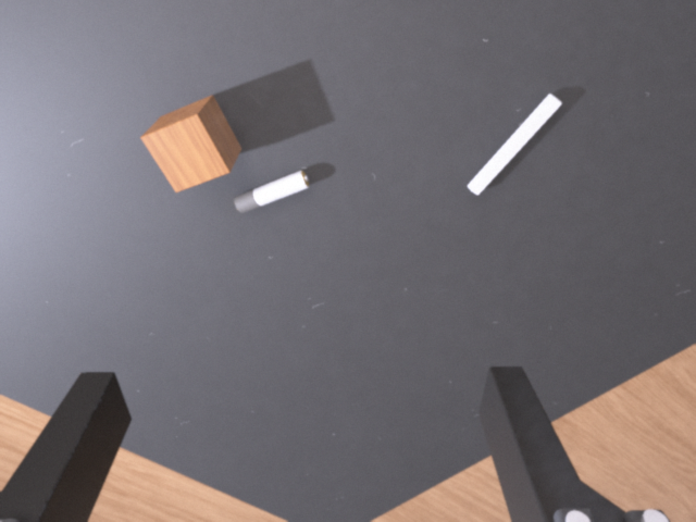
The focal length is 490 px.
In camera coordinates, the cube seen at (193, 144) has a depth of 24.0 cm.
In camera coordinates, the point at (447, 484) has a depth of 204.3 cm.
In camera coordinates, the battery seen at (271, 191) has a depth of 27.9 cm.
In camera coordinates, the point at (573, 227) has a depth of 30.3 cm.
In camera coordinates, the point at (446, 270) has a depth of 32.3 cm.
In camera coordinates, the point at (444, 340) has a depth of 35.9 cm.
